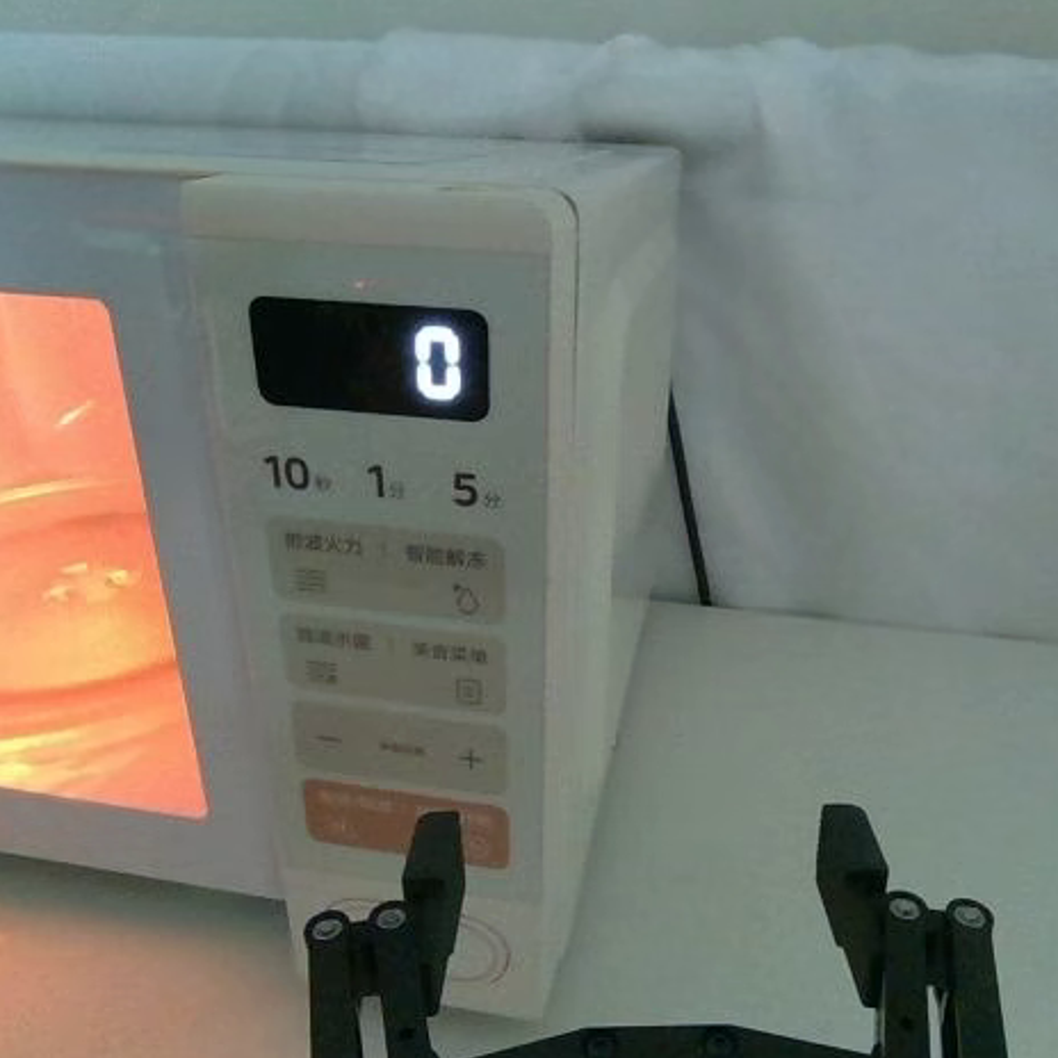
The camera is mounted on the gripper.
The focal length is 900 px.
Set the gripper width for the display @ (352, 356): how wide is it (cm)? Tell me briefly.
The display @ (352, 356) is roughly 2.3 cm across.
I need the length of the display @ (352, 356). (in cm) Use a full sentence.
Based on the photo, the length of the display @ (352, 356) is estimated at 5.2 cm.
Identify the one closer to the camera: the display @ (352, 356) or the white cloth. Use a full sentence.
Weighing the display @ (352, 356) against the white cloth for camera distance, the nearer is the display.
